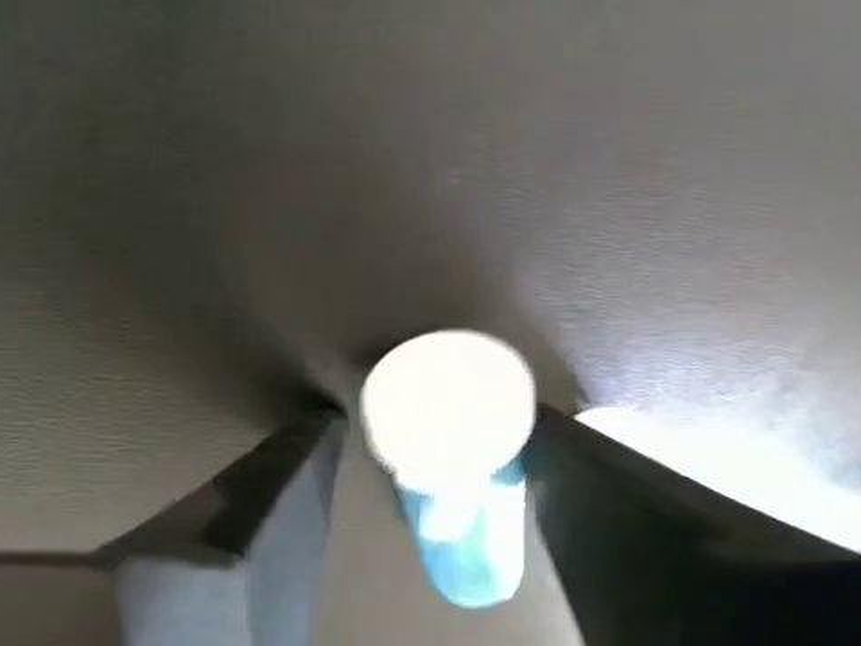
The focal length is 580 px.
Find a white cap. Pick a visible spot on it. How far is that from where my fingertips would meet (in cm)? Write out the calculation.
Where the fingertips would meet: pixel (420, 430), depth ≈ 11.0 cm
White cap: pixel (447, 388), depth ≈ 8.8 cm
Ahead = object depth − fingertip depth = 8.8 − 11.0 = -2.2 cm
Right of the fingertips ≈ 0.2 cm
Down from the fingertips ≈ -1.0 cm
Straight-line distance = √(ahead² + right² + down²) = √((-2.2)² + 0.2² + (-1.0)²) = 2.4 cm
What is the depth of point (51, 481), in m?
0.087
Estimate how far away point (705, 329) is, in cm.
10.3
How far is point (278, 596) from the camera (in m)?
0.071
